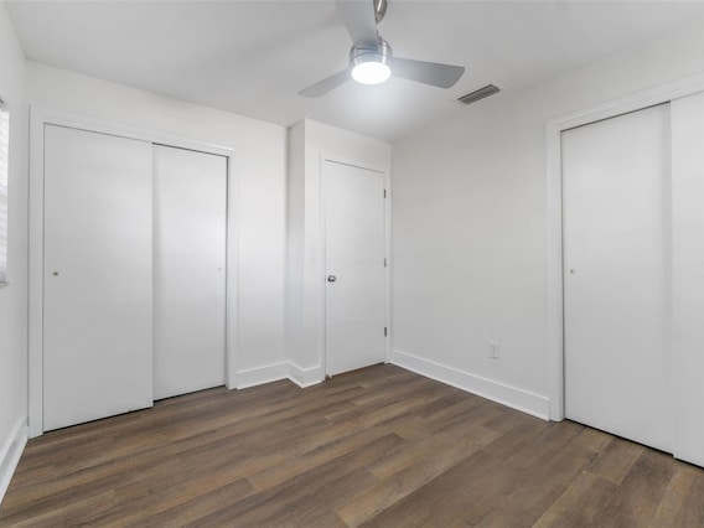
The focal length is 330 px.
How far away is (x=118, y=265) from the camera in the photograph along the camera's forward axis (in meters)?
2.45

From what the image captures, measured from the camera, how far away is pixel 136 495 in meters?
1.64

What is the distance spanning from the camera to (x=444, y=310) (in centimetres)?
316

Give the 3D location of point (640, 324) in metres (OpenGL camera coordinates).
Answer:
(1.81, -0.38, -2.07)

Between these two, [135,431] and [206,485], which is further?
[135,431]

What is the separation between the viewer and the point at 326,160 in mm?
3246

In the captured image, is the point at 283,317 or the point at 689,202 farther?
the point at 283,317

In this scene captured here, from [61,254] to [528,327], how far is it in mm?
3385

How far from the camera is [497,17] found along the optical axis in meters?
1.80

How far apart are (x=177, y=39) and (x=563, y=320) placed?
313 cm

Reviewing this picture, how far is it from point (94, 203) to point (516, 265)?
316 cm

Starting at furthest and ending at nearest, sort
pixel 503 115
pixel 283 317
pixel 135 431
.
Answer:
pixel 283 317 → pixel 503 115 → pixel 135 431

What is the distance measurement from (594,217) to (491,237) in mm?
720

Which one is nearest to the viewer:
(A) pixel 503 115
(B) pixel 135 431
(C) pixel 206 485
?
(C) pixel 206 485

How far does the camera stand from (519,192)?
2597 mm

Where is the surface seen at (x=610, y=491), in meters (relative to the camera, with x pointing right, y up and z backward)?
(1.30, -1.14, -1.66)

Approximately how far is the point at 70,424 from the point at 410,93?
3.42 m

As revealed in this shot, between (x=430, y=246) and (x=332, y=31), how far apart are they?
2.01 meters

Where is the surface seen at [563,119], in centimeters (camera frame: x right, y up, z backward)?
(150, 102, -234)

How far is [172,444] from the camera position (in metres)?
2.09

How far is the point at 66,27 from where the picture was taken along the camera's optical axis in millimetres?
1882

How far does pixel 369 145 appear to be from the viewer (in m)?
3.57

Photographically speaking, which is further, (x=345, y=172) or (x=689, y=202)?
(x=345, y=172)
